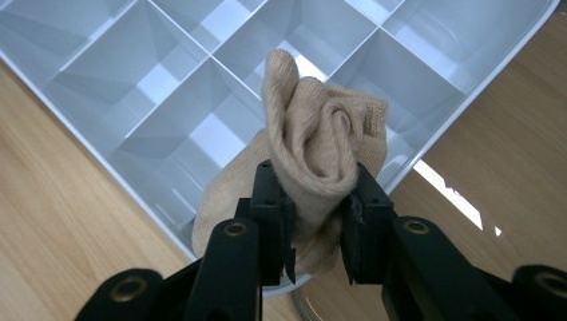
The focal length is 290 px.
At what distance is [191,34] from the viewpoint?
0.235 metres

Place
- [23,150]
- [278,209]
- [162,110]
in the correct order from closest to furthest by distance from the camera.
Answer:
1. [278,209]
2. [162,110]
3. [23,150]

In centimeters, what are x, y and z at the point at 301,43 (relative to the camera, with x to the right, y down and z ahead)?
(1.5, -9.2, 22.9)

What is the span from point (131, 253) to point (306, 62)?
0.196 m

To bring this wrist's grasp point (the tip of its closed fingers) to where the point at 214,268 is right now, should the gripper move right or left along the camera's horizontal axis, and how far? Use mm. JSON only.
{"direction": "left", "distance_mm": 22}

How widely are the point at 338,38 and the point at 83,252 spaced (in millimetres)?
246

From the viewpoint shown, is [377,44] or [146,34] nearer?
[377,44]

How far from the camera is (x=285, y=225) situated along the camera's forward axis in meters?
0.078

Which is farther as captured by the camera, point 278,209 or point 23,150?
point 23,150

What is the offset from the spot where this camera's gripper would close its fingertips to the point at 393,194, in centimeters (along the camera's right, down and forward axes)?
(7.1, 1.8, 9.6)

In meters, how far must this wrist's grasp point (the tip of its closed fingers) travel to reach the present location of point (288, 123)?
0.036

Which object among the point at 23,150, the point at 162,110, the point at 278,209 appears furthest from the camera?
the point at 23,150

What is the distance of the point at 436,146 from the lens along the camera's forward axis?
21.1 cm

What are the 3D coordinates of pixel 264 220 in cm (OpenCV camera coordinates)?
(-0.5, 1.5, 7.2)

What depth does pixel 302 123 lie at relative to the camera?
80mm

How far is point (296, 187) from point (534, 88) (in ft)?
0.769

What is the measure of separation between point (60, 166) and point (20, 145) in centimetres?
4.0

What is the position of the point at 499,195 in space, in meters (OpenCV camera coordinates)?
(0.152, 0.025, 0.203)

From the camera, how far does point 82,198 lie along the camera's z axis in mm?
222

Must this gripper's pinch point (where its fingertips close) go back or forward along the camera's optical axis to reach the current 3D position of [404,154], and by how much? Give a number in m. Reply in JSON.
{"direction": "forward", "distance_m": 0.091}

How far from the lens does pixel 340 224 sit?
0.089 m

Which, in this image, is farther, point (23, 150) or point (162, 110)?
point (23, 150)

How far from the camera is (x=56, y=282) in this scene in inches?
8.41

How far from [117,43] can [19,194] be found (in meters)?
0.147

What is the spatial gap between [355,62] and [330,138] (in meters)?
0.124

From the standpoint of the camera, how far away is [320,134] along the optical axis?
83 millimetres

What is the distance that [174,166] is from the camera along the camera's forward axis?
216 mm
